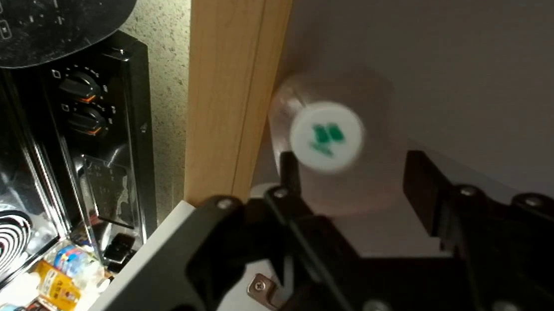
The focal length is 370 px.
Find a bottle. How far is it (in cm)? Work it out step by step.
Pixel: (69, 258)
Endpoints: (54, 246), (97, 282)
Apparent span = √((97 − 54)² + (282 − 246)²) = 56 px
True span ≈ 17.5 cm
Depth = focal length × true span / apparent span = 370 × 17.5 / 56 = 115.6 cm
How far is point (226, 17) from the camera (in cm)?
23.1
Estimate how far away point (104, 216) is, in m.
0.911
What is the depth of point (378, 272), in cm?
8.3
